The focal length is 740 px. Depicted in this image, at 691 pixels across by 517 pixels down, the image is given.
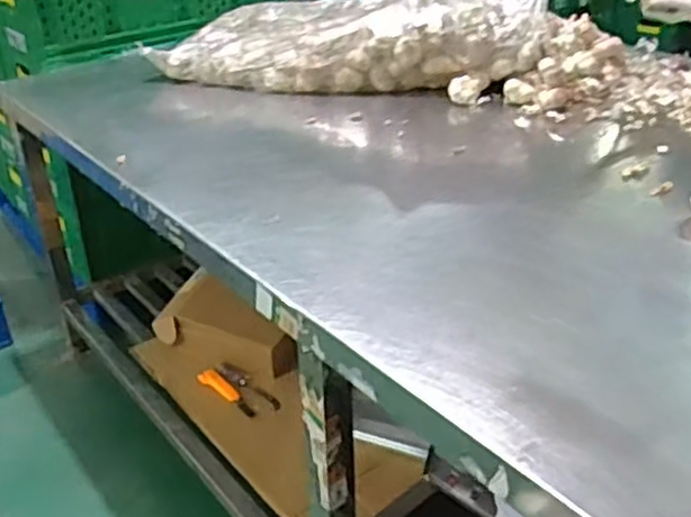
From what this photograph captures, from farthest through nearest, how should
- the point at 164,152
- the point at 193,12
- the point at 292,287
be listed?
the point at 193,12
the point at 164,152
the point at 292,287

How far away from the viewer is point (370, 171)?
4.226ft

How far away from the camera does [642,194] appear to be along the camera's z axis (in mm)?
1119

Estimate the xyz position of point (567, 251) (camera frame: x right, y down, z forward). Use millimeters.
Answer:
(298, -10, 1006)

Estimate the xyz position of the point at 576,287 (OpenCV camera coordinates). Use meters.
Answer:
(0.283, 0.035, 0.919)

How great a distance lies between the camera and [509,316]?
2.838 ft

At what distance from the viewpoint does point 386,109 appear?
5.010 ft

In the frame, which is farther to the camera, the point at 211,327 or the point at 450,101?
the point at 211,327

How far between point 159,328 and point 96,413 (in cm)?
30.3

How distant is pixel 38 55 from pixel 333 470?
131.1 cm

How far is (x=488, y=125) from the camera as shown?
1487mm

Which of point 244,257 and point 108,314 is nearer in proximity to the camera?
point 244,257

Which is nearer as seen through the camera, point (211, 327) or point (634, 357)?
point (634, 357)

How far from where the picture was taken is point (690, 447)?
2.172 feet

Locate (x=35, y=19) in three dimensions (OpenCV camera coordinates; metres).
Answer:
(-0.733, -0.565, 1.727)

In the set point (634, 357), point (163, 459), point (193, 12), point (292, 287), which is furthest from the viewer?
point (193, 12)

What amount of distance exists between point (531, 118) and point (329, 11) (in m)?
0.541

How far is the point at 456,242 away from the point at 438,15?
65.7 cm

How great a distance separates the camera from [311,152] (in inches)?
55.43

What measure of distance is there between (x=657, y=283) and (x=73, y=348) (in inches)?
63.71

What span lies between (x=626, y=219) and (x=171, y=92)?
1.042 meters

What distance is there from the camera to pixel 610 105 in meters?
1.451

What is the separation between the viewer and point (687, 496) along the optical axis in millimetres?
617
